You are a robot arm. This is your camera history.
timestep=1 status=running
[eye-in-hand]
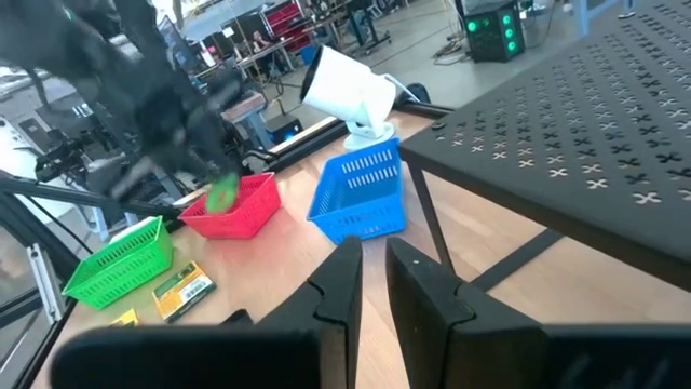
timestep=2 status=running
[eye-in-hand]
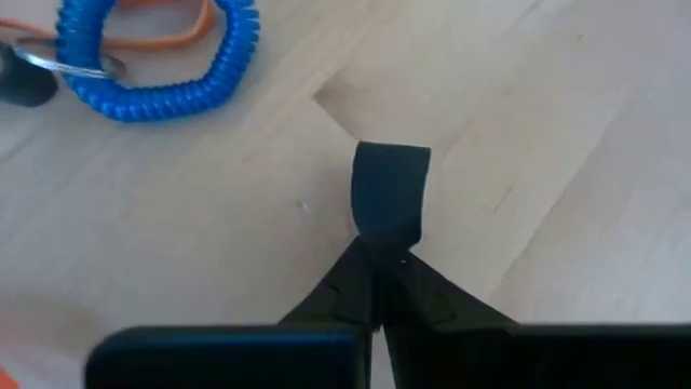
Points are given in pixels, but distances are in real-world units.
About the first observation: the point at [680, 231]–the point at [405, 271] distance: 0.08 m
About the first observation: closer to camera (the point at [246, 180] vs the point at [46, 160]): The point at [246, 180]
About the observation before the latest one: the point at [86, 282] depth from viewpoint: 0.52 m
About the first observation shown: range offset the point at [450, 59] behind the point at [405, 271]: 3.84 m
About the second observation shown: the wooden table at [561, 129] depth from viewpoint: 0.14 m
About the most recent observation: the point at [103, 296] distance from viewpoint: 0.10 m
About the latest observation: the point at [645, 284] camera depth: 0.14 m
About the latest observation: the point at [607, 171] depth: 0.15 m
